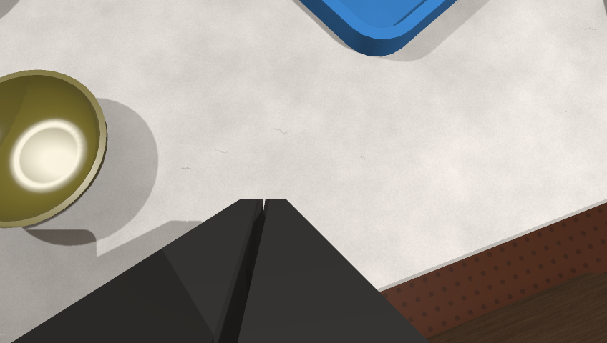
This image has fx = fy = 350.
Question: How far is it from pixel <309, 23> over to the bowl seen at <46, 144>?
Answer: 0.161 metres

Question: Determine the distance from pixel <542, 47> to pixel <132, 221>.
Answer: roughly 0.251 metres

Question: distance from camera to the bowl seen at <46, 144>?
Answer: Estimated at 0.187 metres.

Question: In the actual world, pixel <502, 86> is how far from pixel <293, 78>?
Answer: Around 0.119 metres, point to point.

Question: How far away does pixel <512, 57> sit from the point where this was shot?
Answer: It's about 0.204 metres away.

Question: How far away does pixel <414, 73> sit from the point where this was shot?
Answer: Roughly 0.202 metres.

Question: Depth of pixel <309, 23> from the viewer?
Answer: Close to 0.210 metres.

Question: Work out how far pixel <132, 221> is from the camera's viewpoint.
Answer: I'd estimate 0.182 metres.

